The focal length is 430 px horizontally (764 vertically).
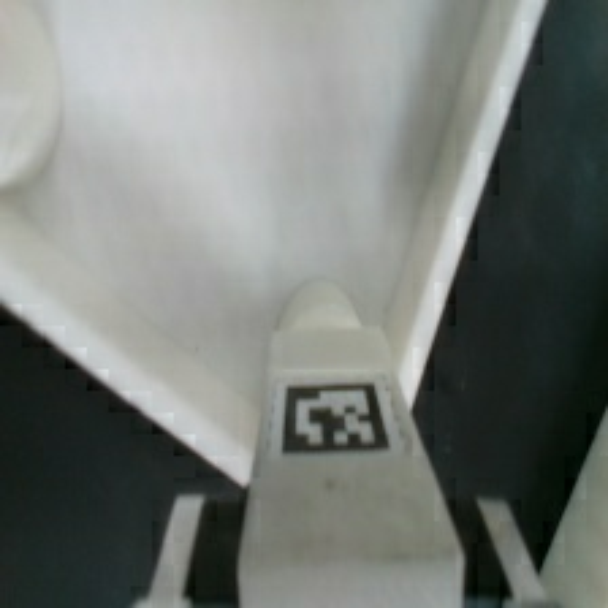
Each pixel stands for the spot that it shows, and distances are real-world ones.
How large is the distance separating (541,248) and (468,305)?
0.03m

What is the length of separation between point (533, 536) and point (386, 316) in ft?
0.27

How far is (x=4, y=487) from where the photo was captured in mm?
158

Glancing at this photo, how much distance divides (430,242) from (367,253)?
0.074 feet

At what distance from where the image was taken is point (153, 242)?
0.15 meters

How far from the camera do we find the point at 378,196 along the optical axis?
6.11 inches

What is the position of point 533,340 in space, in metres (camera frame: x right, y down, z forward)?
(0.087, 0.009, 0.167)

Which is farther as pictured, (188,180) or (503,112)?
(188,180)

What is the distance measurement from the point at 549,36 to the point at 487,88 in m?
0.04

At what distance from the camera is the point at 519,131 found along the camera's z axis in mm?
157

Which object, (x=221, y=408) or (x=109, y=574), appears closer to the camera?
(x=221, y=408)

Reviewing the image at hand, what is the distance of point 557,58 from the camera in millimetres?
155

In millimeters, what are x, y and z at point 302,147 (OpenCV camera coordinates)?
(-2, -30, 152)

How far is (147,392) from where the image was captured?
0.424ft

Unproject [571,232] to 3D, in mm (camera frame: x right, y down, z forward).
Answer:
(100, -14, 163)

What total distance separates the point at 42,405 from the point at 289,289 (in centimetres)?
9.3

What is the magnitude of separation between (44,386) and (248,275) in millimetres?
77

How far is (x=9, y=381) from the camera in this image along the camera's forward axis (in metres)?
0.15

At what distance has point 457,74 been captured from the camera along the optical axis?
15.3 centimetres

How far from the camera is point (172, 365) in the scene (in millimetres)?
145
